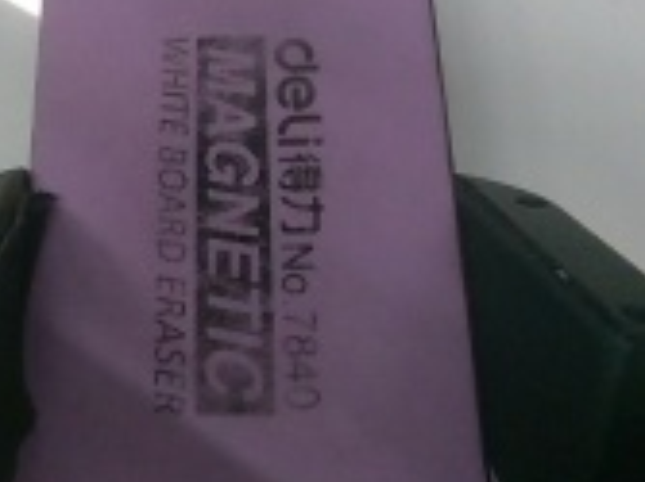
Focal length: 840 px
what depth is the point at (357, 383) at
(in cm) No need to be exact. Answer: About 8 cm.
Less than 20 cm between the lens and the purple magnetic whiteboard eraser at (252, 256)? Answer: Yes.
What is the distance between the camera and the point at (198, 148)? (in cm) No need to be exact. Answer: About 9 cm.
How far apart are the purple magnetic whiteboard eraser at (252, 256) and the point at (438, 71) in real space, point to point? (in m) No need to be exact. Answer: About 0.03 m.
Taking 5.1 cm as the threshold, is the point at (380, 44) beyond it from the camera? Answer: Yes.
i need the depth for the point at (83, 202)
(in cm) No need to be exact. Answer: About 9 cm.
